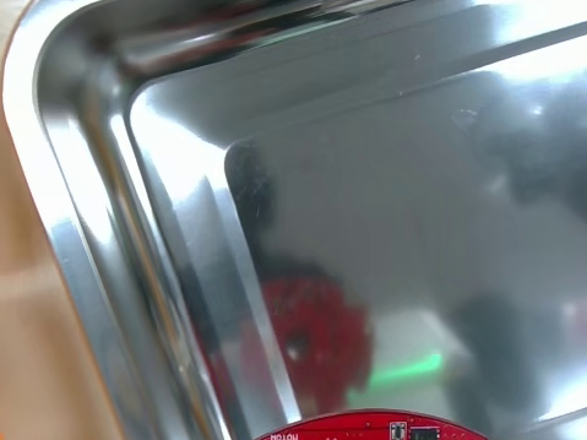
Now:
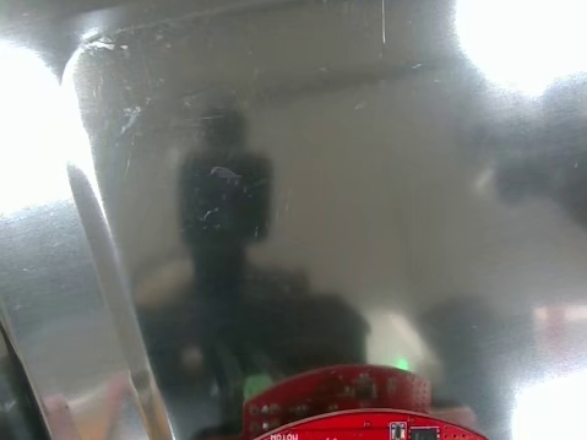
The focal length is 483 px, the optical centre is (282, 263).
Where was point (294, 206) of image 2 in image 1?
[355, 228]
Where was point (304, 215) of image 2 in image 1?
[361, 233]
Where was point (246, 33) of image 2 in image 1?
[323, 131]
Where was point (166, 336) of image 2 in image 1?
[281, 310]
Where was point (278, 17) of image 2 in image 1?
[341, 120]
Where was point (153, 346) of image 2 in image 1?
[274, 316]
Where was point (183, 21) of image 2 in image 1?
[287, 127]
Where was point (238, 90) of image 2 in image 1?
[319, 163]
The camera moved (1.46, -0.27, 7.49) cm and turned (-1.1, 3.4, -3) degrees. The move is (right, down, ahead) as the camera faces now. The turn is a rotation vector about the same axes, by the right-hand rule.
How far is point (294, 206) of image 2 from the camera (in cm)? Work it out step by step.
Match in image 1: (355, 228)
Lens distortion: small
Without the rotation = (355, 228) rotated by (1.1, -3.4, 3) degrees = (328, 222)
Disparity in x = 328 - 294 = 34 px
Pixels from centre = 328 - 282 = 46 px
Depth = (focal length * move right - pixels from centre * move ahead) / disparity = (483 * 1.46 - 46 * 7.49) / 34 = (705.18 - 344.54) / 34 = 360.64 / 34 = 10.6 cm
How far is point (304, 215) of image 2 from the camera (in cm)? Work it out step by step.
Match in image 1: (361, 233)
Lens distortion: small
Without the rotation = (361, 233) rotated by (1.1, -3.4, 3) degrees = (334, 227)
Disparity in x = 334 - 304 = 30 px
Pixels from centre = 334 - 282 = 52 px
Depth = (focal length * move right - pixels from centre * move ahead) / disparity = (483 * 1.46 - 52 * 7.49) / 30 = (705.18 - 389.48) / 30 = 315.7 / 30 = 10.5 cm
